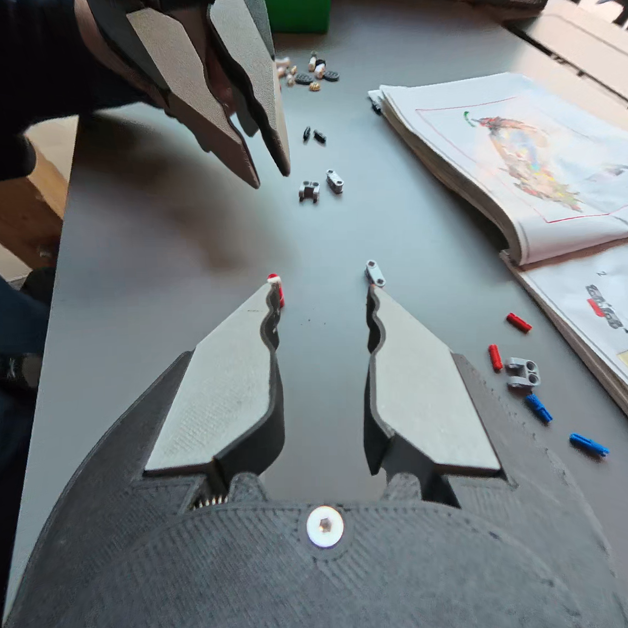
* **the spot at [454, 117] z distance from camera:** 30.9 centimeters
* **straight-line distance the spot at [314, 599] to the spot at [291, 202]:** 25.5 centimeters
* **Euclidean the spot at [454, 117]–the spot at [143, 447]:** 38.0 centimeters
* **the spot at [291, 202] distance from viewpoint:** 25.8 centimeters
